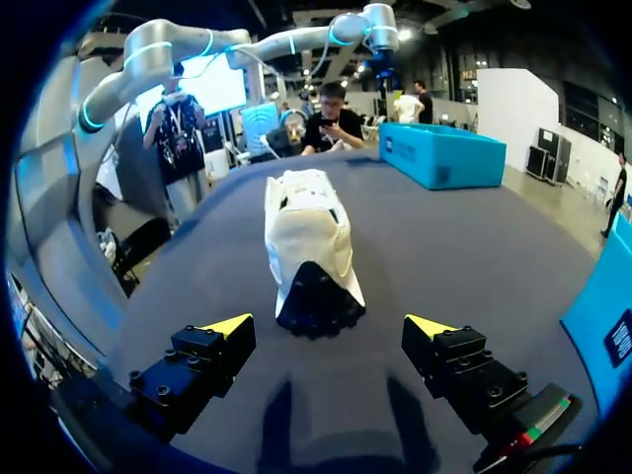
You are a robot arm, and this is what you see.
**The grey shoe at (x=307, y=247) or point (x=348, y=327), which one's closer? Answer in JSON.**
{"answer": "grey shoe at (x=307, y=247)"}

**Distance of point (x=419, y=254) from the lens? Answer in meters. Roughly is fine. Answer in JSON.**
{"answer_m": 0.27}

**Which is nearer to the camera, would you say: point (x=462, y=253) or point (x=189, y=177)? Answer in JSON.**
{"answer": "point (x=462, y=253)"}

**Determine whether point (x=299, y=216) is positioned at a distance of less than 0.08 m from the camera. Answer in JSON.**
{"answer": false}

